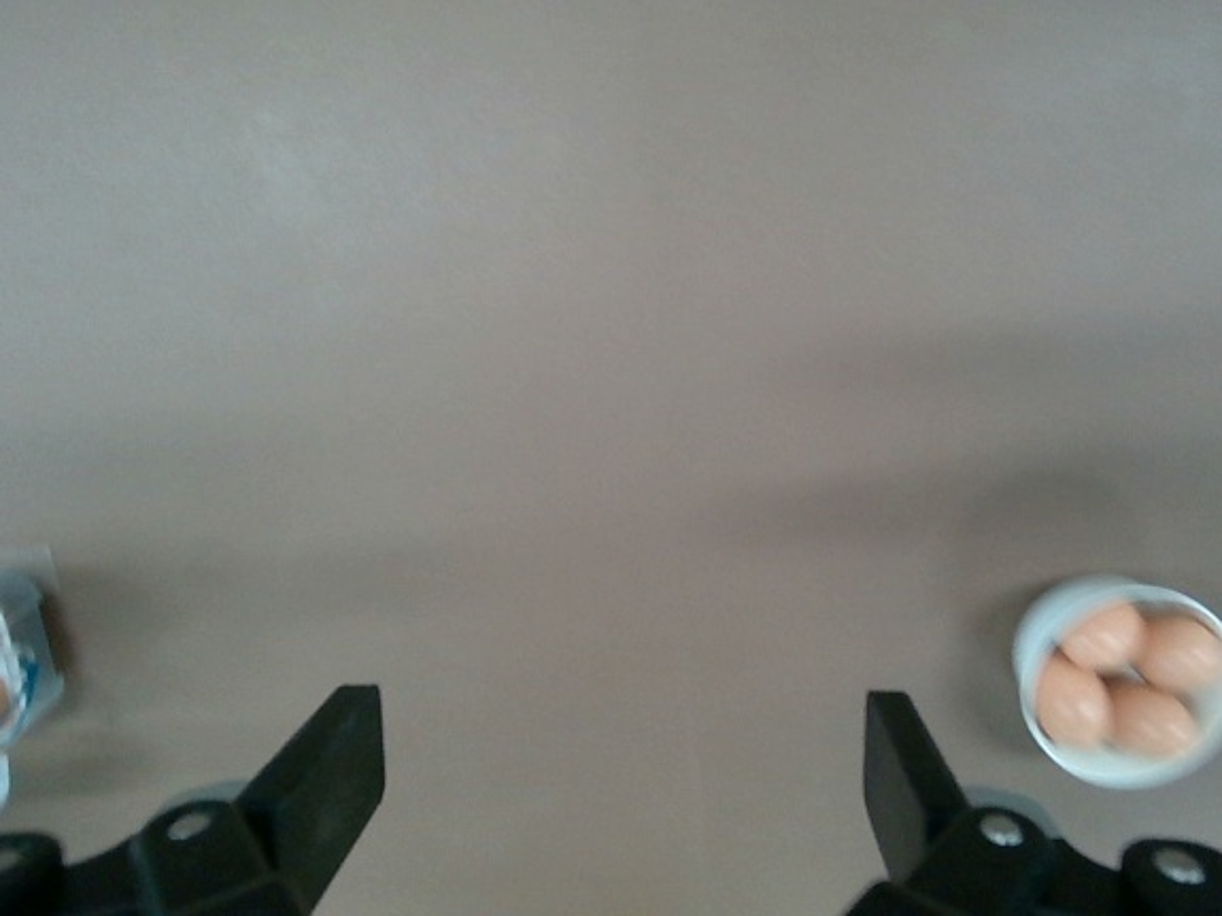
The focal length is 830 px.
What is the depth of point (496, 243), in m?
0.448
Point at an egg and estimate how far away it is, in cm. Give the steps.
Location: (1070, 693)
Endpoints: (1073, 664), (1073, 747)
Size in the image = 747 - 664 = 83 px
True size ≈ 4.6 cm
Depth = focal length · true size / size in the image = 830 · 4.6 / 83 = 46.0 cm
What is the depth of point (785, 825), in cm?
52.1
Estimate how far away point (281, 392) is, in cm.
46.6
